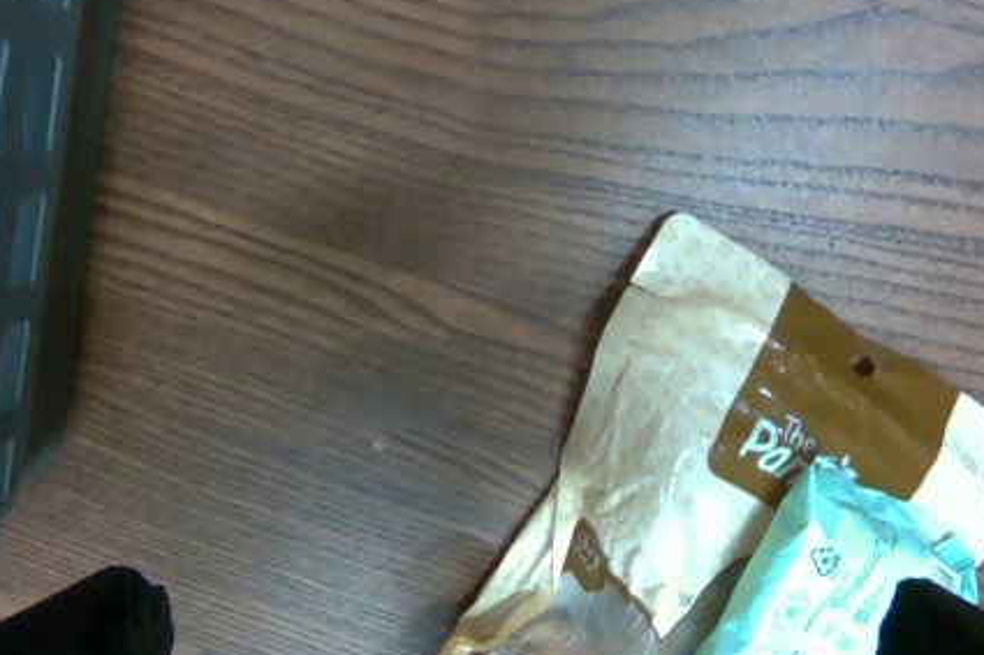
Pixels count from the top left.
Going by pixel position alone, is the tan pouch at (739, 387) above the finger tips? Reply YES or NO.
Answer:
YES
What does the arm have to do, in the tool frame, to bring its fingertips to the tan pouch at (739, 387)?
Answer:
2.6 inches right, 1.4 inches down, 4.8 inches forward
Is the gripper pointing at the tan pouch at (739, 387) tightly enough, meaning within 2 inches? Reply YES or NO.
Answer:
NO
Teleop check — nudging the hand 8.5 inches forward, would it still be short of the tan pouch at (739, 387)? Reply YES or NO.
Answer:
NO
